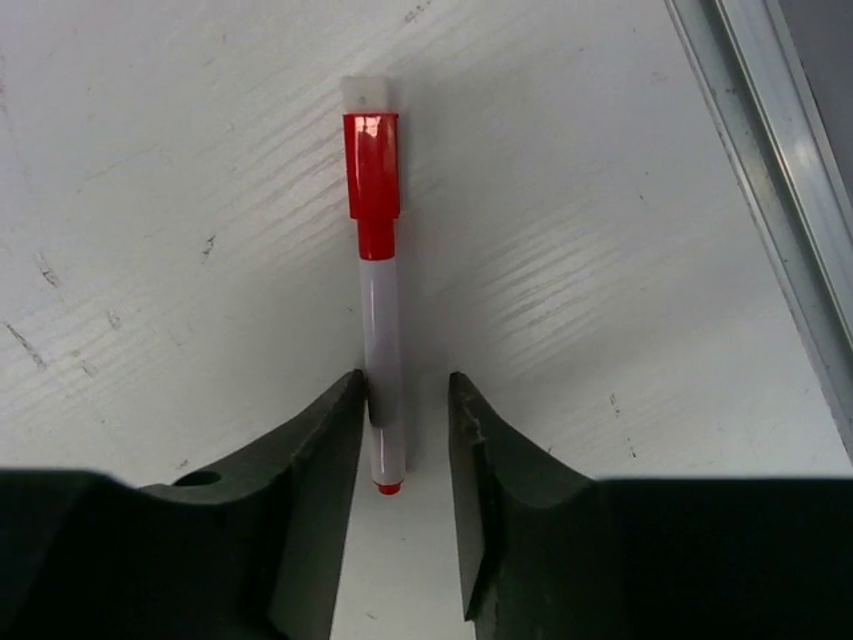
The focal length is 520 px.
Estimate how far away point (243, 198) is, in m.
0.132
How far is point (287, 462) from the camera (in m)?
0.084
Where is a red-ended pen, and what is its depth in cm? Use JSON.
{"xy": [368, 116], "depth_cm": 11.5}
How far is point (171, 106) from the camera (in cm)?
12.5
